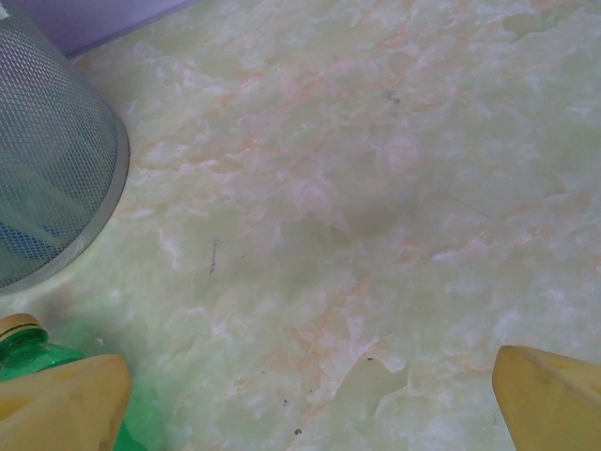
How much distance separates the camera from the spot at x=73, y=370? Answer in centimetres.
8.1 cm
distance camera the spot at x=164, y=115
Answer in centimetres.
34.8 cm
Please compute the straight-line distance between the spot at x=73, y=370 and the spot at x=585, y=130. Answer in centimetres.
32.1 cm
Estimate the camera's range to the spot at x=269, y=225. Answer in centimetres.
28.0 cm
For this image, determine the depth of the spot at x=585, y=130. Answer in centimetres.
25.5 cm
